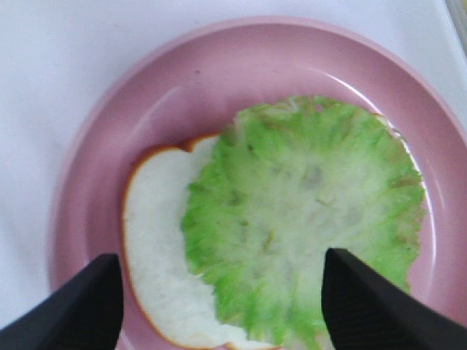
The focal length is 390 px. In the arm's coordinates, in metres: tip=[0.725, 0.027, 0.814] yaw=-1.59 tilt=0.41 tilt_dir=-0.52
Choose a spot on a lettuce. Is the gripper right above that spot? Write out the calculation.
Lettuce: at (302, 217)
Where the gripper would land: (193, 247)
Offset right in the picture: about 0.049 m
Offset up in the picture: about 0.014 m
Picture right, in the arm's axes = (cos(yaw), sin(yaw)) = (cos(-1.59), sin(-1.59)) = (-0.019, -1.000)
Picture up, in the arm's axes = (-sin(yaw), cos(yaw)) = (1.000, -0.019)
Move = offset right * picture right + offset up * picture up = 0.049 * (-0.019, -1.000) + 0.014 * (1.000, -0.019) = (0.013, -0.049) m
Goal = tip + move = (0.725, 0.027) + (0.013, -0.049) = (0.738, -0.022) m
Distance to move = sqrt(0.013^2 + (-0.049)^2) = 0.051 m
Lined up (within 0.02 m)? 0.051 >= 0.02, so no
